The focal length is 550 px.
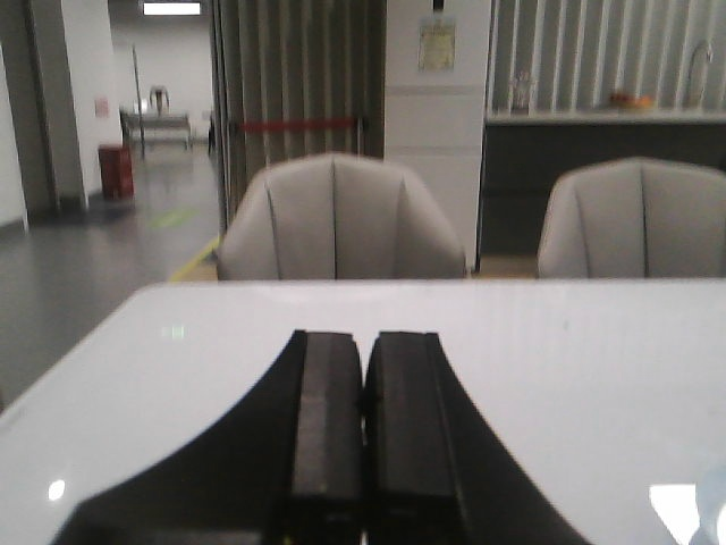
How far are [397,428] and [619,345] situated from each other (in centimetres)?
66.3

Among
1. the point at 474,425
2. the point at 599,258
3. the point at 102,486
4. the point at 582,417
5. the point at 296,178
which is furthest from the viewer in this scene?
the point at 296,178

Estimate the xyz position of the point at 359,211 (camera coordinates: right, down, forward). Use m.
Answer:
(-0.010, -0.073, 1.140)

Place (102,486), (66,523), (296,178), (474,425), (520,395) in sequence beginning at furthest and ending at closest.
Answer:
(296,178) → (520,395) → (102,486) → (474,425) → (66,523)

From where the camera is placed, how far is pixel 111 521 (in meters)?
0.062

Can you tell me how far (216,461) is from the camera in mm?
73

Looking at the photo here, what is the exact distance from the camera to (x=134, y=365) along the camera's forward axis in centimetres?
62.4

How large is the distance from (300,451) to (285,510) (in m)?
0.010

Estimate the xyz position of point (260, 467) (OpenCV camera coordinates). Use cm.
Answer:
(-1.3, 2.8, 7.2)

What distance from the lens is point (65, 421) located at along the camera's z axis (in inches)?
20.20

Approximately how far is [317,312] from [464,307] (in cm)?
21.0

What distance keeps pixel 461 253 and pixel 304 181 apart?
1.134 feet

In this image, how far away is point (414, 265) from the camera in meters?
1.093

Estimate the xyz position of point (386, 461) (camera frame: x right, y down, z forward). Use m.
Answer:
(0.003, 0.030, 0.077)

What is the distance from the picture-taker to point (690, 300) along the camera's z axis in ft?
2.683

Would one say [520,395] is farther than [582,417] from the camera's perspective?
Yes

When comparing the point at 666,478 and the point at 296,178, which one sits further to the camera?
the point at 296,178

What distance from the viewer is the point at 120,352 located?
65.4cm

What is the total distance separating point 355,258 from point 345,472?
3.497ft

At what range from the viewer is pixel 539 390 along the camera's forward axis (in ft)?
1.847

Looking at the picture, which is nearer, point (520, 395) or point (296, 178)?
point (520, 395)

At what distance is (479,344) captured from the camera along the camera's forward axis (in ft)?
2.199

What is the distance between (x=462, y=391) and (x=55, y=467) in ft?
1.529
